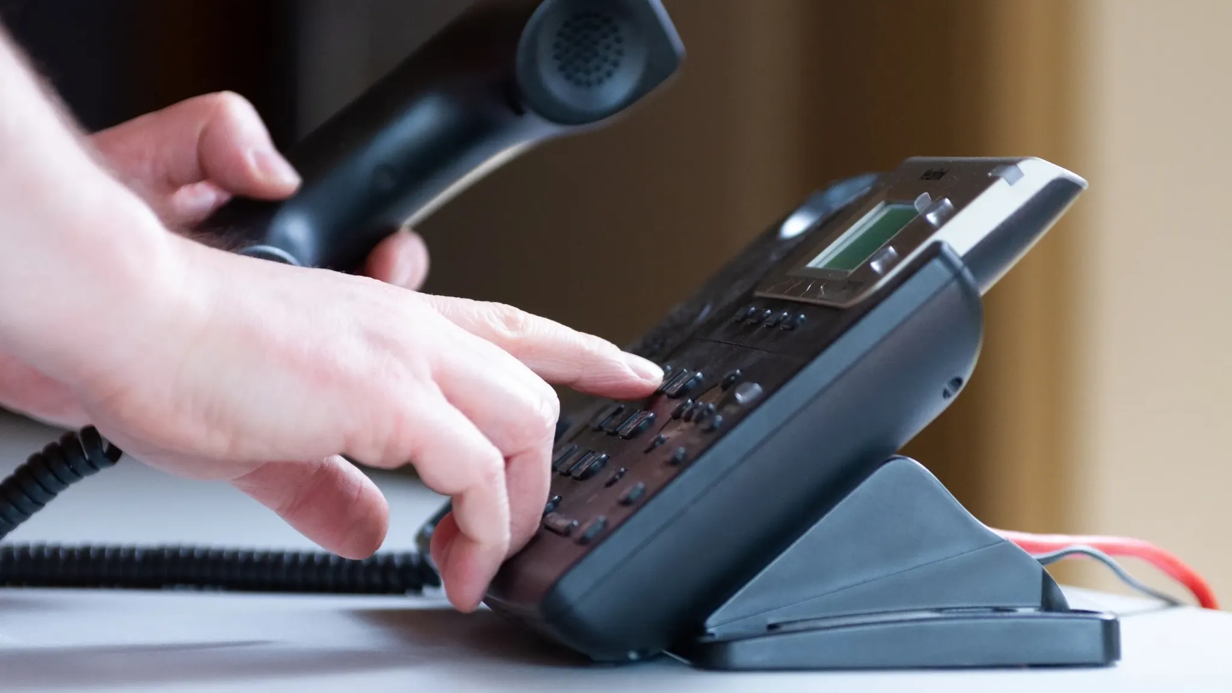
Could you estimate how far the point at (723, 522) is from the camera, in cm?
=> 56.3 centimetres.
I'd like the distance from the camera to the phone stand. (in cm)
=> 58.6 centimetres.
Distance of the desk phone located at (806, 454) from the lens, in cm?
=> 57.1 centimetres.
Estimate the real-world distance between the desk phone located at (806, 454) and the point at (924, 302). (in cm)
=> 5.9 centimetres.
